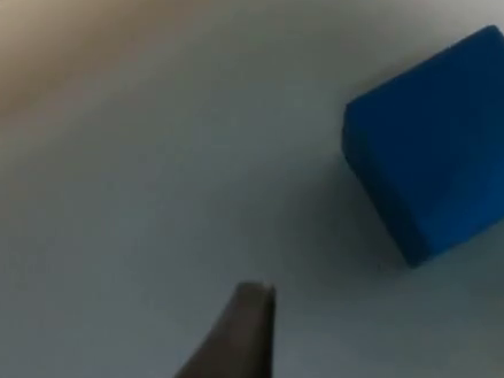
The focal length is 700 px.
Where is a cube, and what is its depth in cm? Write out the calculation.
Location: (460, 144)
Edges: (411, 68), (502, 219)
Apparent size = √((502 − 411)² + (219 − 68)²) = 176 px
Physical size ≈ 4.7 cm
Distance from the camera = focal length × physical size ÷ apparent size = 700 × 4.7 ÷ 176 = 18.7 cm
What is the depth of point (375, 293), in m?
0.229
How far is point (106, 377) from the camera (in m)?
0.224
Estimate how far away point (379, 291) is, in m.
0.230
